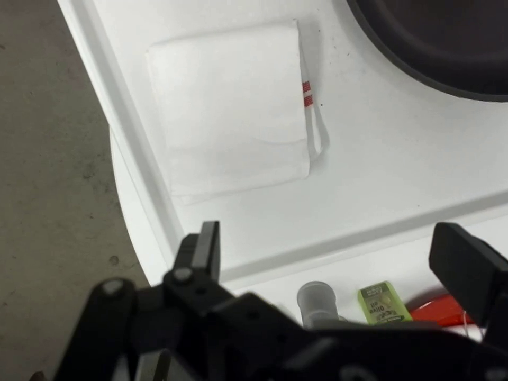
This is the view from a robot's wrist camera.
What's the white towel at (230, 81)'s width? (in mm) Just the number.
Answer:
157
